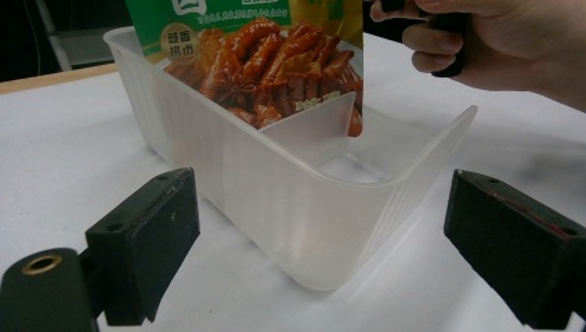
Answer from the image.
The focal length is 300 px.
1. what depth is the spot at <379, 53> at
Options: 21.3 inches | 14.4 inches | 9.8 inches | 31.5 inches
21.3 inches
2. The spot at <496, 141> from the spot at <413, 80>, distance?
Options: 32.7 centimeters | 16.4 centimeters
16.4 centimeters
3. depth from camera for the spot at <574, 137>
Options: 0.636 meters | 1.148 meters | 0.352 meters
0.352 meters
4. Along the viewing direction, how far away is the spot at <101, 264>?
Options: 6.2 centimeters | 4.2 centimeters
6.2 centimeters
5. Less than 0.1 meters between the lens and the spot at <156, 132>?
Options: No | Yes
No
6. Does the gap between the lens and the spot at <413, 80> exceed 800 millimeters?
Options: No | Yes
No
